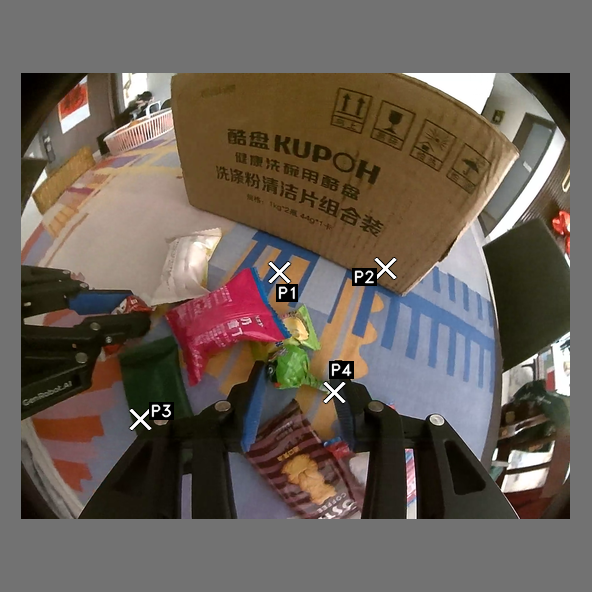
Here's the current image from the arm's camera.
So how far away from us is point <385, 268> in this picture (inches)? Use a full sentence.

Point <385, 268> appears at a camera distance of 5.7 in.

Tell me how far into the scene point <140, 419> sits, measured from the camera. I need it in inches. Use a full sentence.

From the viewpoint of this photo, point <140, 419> is 3.6 in away.

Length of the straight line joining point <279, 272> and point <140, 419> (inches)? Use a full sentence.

The segment joining point <279, 272> and point <140, 419> has a length of 5.8 in.

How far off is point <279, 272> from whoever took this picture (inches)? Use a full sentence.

Measured from the camera, point <279, 272> is 6.4 in away.

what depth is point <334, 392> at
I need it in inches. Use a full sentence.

The depth of point <334, 392> is 4.0 in.

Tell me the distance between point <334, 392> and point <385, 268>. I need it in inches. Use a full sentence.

distance from point <334, 392> to point <385, 268> is roughly 3.8 in

